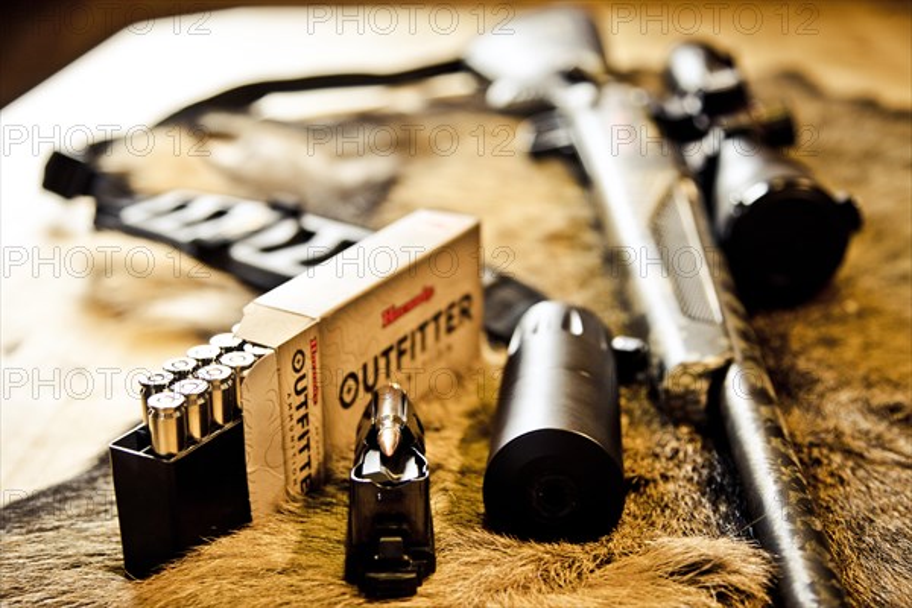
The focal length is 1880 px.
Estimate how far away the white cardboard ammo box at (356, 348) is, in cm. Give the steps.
Edge pixels: (473, 217), (254, 515)
Actual size ≈ 14.8 cm
Size in the image = √((473 - 254)² + (515 - 217)²) = 370 px
Depth = focal length · actual size / size in the image = 1880 · 14.8 / 370 = 75.2 cm
